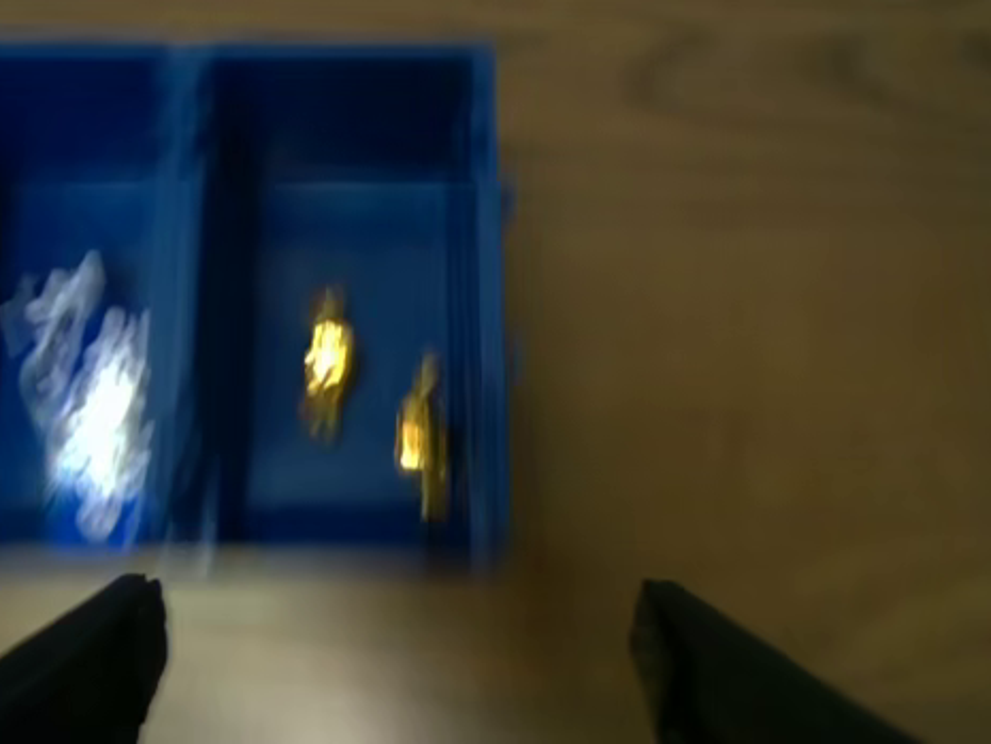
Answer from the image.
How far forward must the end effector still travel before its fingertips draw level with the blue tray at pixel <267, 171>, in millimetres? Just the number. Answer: 218
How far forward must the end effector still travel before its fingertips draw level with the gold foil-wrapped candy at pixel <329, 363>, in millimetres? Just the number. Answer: 174
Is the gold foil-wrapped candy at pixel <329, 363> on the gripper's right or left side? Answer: left
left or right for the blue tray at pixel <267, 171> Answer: left
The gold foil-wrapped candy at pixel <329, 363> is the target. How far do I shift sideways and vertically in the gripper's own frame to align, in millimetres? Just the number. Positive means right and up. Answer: (-35, -58)
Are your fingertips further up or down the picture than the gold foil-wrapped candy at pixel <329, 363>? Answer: down
